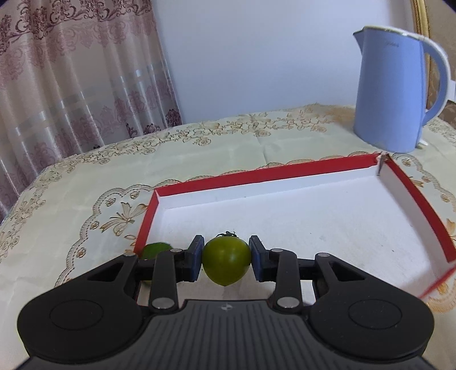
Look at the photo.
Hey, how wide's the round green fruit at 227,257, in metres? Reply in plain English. Just about 0.032 m.
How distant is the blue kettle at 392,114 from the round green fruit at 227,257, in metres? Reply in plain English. Best guess: 0.368 m.
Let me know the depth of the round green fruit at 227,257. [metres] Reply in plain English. Estimated at 0.123 m.
